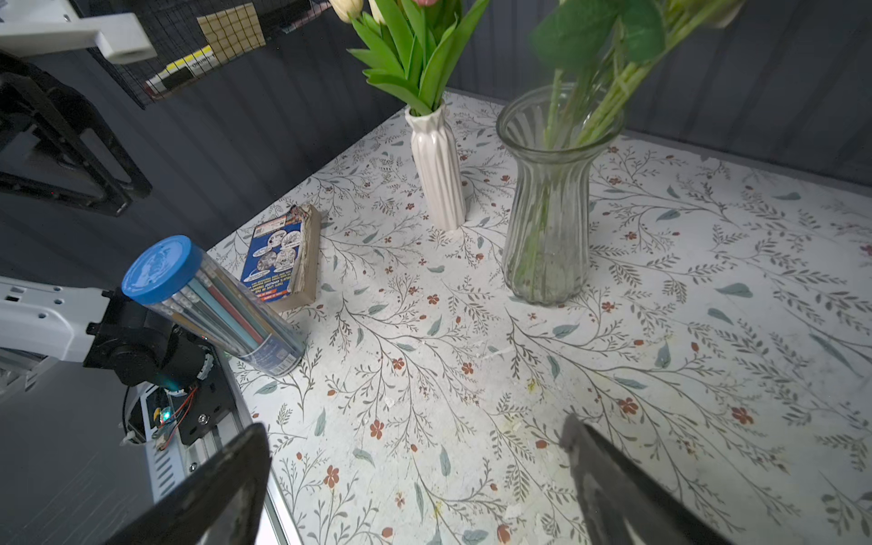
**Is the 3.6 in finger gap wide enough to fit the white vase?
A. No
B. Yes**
B. Yes

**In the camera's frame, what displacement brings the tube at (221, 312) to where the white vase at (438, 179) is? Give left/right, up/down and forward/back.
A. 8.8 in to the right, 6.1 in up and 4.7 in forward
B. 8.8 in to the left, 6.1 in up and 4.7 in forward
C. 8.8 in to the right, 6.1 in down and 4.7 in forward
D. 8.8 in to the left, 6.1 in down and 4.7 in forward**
A. 8.8 in to the right, 6.1 in up and 4.7 in forward

